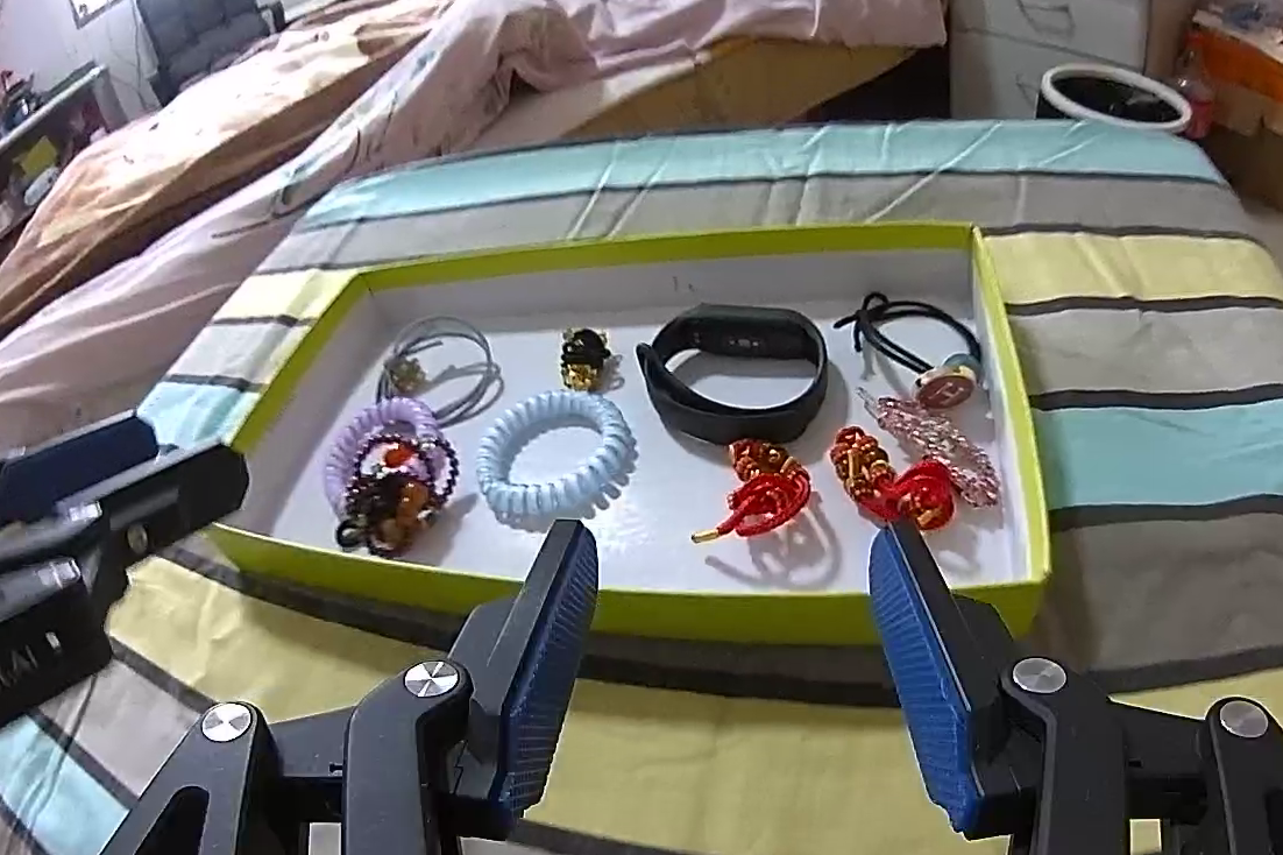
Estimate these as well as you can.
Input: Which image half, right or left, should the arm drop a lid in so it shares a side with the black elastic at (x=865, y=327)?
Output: right
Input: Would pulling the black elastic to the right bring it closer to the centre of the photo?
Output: no
